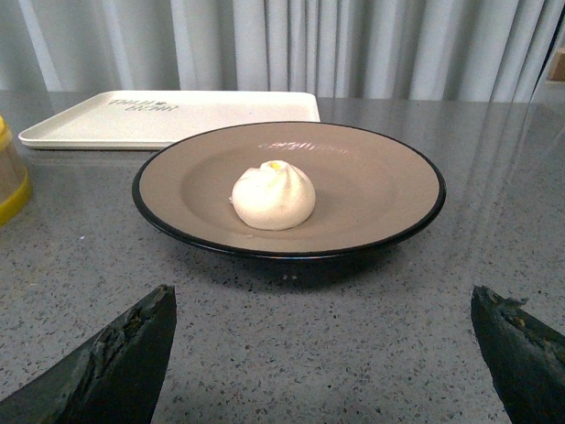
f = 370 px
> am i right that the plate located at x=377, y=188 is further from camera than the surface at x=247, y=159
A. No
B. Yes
A
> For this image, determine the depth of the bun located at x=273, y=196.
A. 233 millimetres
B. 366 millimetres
A
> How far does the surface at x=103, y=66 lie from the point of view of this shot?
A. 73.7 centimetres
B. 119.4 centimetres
A
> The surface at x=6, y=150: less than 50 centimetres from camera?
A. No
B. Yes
B
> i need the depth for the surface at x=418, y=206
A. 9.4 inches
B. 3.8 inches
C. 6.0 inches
A
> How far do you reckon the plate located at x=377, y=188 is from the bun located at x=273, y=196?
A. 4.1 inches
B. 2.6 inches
A
